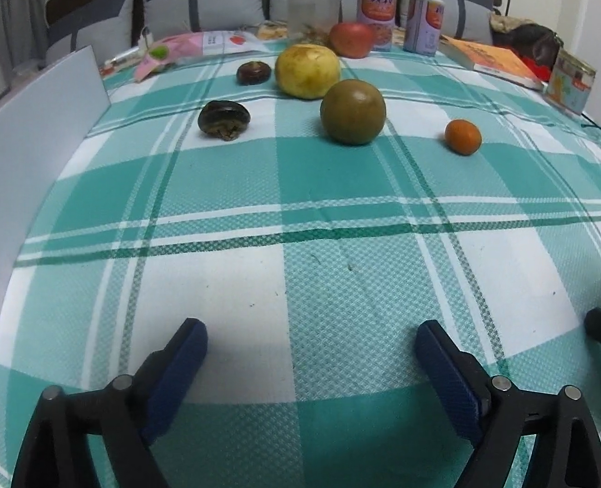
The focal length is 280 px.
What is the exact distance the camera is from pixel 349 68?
311 millimetres

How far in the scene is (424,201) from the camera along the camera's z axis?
160mm

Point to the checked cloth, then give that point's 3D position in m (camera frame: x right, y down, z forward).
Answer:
(314, 264), at (0.006, 0.010, 0.134)

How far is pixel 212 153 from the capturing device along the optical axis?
19.5cm

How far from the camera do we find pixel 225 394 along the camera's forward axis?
0.323 feet

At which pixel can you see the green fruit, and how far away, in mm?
(353, 111), 172 mm

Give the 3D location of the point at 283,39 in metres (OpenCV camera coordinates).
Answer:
(-0.035, -0.377, 0.426)

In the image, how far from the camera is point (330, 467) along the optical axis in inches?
3.14

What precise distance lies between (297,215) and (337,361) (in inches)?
3.17

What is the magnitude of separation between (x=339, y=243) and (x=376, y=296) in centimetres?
3.4

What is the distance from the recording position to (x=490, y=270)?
12.9 centimetres

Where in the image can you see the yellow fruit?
(308, 72)

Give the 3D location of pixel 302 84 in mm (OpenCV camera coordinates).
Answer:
(1, -143, 228)

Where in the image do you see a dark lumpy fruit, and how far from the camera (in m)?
[224, 120], 0.192 m

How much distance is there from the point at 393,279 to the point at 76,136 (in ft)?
1.109

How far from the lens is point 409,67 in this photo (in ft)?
1.104

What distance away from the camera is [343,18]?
0.906 m

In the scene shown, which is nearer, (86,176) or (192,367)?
(192,367)

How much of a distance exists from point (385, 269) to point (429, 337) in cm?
4.4

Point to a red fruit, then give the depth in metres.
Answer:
(351, 39), 0.321 metres

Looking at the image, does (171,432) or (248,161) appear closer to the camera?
(171,432)

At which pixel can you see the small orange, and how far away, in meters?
(463, 136), 0.182 meters

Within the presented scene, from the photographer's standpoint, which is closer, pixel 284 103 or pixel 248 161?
pixel 248 161
